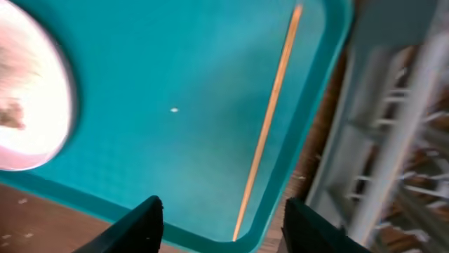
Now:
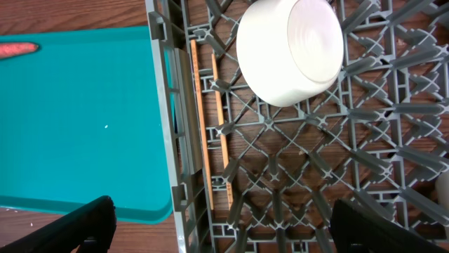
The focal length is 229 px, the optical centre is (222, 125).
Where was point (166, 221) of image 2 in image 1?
out of view
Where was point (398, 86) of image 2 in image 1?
out of view
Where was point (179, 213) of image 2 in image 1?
out of view
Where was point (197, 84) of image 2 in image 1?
hidden
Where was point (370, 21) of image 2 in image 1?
out of view
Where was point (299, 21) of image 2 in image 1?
out of view
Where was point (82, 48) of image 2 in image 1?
out of view
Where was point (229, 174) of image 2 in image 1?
out of view
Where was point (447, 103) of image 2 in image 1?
out of view
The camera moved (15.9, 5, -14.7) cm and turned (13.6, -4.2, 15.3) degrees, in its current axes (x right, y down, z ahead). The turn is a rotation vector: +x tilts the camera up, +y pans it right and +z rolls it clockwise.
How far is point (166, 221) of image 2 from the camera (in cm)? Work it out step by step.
Match in image 1: out of view, so can't triangulate
Depth by eye ≈ 37.0 cm
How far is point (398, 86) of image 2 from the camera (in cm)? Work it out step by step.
Match in image 1: out of view, so can't triangulate
Depth by eye ≈ 27.5 cm
